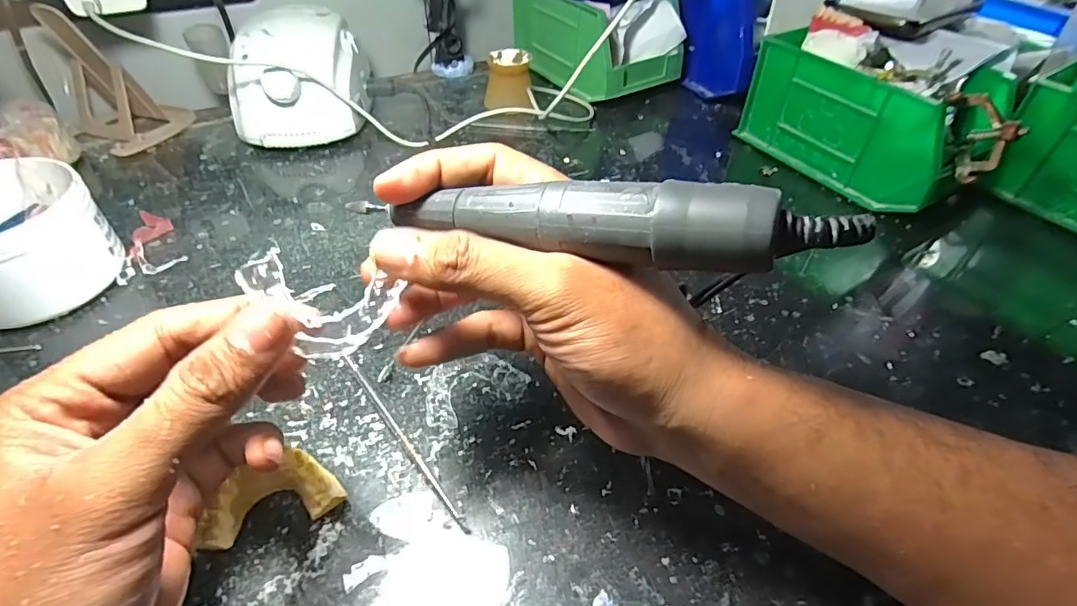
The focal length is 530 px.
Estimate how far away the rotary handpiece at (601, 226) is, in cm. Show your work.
Edge pixels: (389, 210), (874, 236)
Physical size ~ 16.7 cm
Size in pixels = sqrt((874 - 389)**2 + (236 - 210)**2) = 486 px
Depth = focal length * physical size / size in pixels = 530 * 16.7 / 486 = 18.2 cm
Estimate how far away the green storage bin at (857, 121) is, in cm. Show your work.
Edge pixels: (757, 61), (1011, 113)
Physical size ~ 21.1 cm
Size in pixels = sqrt((1011 - 757)**2 + (113 - 61)**2) = 259 px
Depth = focal length * physical size / size in pixels = 530 * 21.1 / 259 = 43.2 cm
